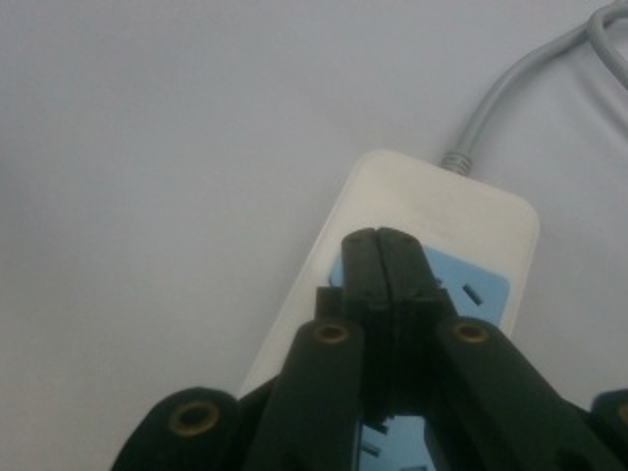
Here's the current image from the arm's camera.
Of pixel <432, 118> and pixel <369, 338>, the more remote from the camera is pixel <432, 118>.
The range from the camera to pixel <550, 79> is 21.2 cm.
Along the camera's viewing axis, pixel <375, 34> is 22.8 cm out.
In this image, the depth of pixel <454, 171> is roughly 17.1 cm.
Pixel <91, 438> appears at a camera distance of 15.4 cm.
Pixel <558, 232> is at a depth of 17.7 cm.
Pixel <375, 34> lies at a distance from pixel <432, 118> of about 6.2 cm.
